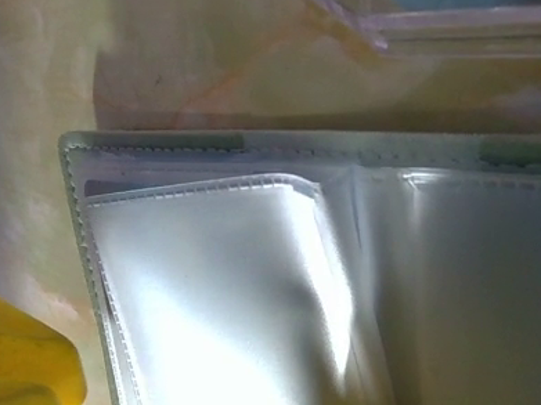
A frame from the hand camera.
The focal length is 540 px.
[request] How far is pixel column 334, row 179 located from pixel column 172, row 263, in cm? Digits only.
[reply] 4.1
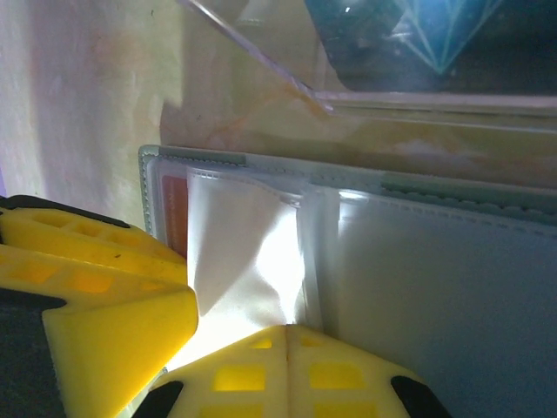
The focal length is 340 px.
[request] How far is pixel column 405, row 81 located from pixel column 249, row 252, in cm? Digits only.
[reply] 5.7
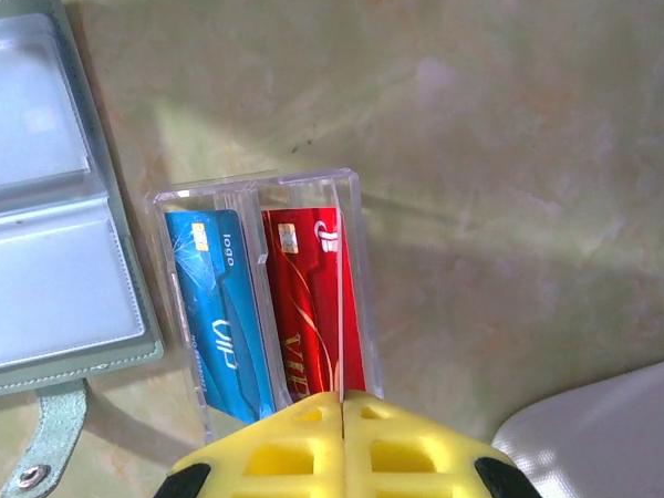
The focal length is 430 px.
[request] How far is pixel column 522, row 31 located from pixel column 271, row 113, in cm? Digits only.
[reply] 11.7
